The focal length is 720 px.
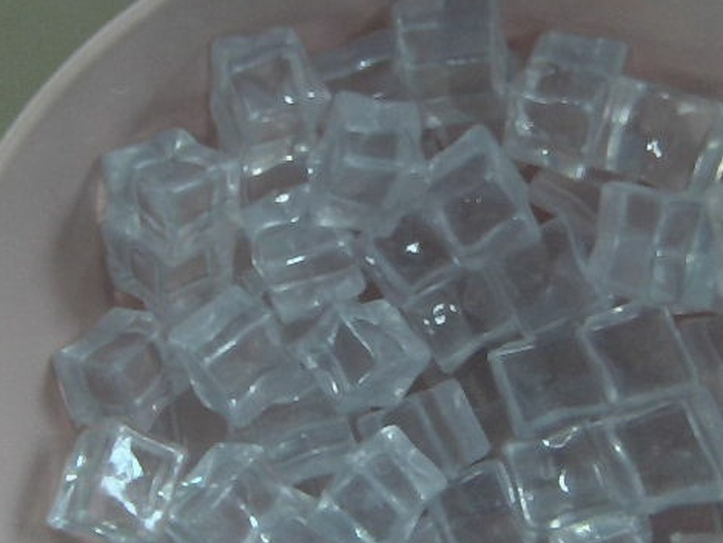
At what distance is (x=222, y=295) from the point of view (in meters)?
0.164

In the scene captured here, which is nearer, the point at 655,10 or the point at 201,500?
the point at 655,10

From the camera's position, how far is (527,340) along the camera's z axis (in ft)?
0.549

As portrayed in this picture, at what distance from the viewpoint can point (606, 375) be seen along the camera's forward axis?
0.526ft

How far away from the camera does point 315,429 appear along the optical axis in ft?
0.553

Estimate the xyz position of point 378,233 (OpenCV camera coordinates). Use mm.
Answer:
(4, -9, 164)

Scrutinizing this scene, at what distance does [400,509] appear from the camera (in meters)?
0.163

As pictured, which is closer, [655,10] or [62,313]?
[655,10]

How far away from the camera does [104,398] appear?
16.3 cm

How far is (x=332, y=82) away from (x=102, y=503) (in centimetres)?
10.4

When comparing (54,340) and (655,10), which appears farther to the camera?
(54,340)

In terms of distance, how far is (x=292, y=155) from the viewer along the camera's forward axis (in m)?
0.159

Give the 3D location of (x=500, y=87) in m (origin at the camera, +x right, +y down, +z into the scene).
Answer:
(0.030, -0.040, 0.156)

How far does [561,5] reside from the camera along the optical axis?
145mm

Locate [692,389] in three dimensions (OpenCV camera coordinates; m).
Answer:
(0.071, 0.025, 0.155)

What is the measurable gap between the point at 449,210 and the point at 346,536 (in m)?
0.077

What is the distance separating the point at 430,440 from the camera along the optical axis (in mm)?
169

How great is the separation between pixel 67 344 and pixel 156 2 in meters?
0.081

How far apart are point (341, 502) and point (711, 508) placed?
8.0 cm

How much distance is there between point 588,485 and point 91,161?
5.12 inches

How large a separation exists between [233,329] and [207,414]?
0.068ft
